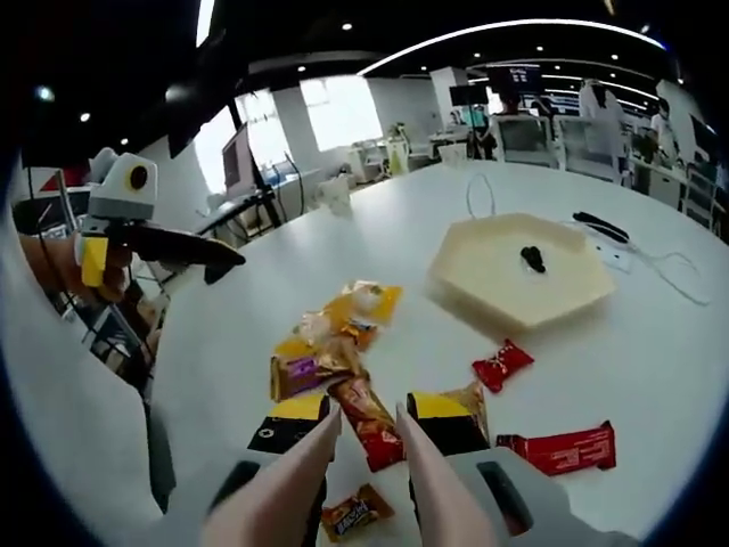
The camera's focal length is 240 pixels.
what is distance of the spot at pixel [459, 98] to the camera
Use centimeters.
265.6
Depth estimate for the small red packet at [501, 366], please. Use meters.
0.147
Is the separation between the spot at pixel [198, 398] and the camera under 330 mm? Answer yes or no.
Yes
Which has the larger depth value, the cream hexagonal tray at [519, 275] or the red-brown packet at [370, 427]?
cream hexagonal tray
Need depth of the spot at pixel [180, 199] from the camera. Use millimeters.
2931
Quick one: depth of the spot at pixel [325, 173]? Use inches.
176.6
